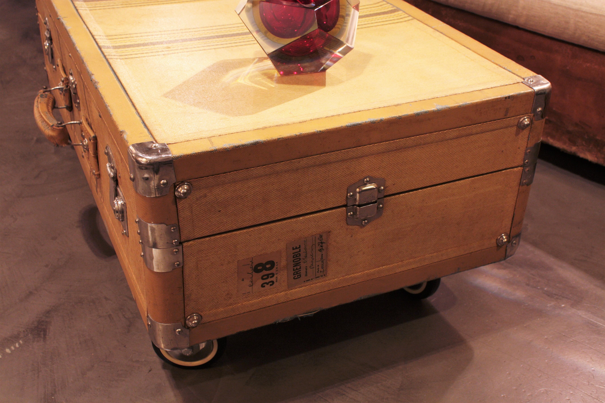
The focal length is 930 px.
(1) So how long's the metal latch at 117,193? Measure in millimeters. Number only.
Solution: 97
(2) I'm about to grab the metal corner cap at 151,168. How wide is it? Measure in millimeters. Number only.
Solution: 52
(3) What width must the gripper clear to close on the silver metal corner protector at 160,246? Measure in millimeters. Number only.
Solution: 42
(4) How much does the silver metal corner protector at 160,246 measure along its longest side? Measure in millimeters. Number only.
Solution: 60
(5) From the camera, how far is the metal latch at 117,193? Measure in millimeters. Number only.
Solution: 991
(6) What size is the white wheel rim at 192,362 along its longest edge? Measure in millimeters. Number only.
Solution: 59
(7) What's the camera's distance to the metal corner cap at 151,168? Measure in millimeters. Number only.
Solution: 855
